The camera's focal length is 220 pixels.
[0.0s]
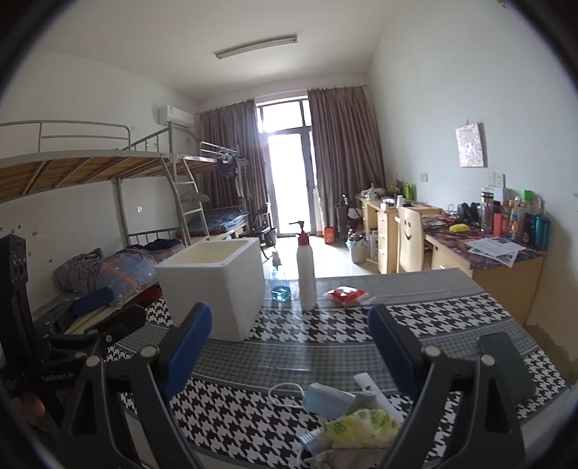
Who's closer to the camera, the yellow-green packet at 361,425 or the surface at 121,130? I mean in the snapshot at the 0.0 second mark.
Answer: the yellow-green packet at 361,425
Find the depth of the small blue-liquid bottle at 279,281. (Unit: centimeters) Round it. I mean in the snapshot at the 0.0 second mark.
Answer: 51 cm
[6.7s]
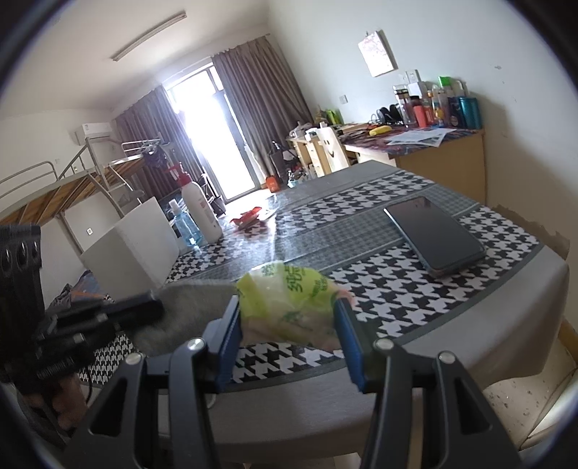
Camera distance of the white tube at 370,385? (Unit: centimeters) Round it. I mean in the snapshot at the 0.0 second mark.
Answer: 24 cm
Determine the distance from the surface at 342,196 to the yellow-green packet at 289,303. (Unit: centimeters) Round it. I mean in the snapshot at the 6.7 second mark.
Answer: 36 cm
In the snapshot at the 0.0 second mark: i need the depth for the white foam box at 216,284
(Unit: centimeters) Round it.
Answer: 34 cm
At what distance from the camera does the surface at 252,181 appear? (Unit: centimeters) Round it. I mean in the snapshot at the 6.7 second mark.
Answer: 384 cm
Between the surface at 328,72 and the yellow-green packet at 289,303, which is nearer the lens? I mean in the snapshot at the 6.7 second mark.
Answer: the yellow-green packet at 289,303
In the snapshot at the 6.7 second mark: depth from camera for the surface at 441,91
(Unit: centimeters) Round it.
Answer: 64 cm
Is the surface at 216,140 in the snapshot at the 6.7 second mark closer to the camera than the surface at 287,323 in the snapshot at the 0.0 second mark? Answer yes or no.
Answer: no
